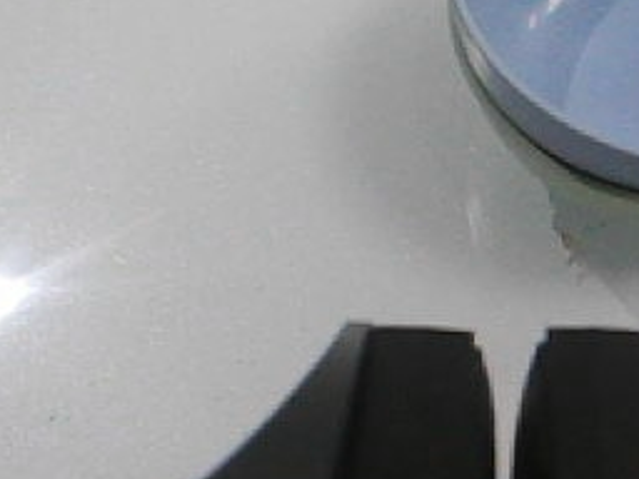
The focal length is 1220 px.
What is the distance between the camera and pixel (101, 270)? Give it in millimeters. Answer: The depth is 389 millimeters.
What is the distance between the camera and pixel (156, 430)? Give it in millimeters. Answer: The depth is 365 millimeters.
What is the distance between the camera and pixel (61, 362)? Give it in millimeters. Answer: The depth is 378 millimeters.
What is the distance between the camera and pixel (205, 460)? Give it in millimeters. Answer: The depth is 359 millimeters.
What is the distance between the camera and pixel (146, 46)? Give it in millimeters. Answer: The depth is 422 millimeters.
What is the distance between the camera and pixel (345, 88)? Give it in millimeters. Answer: The depth is 403 millimeters.
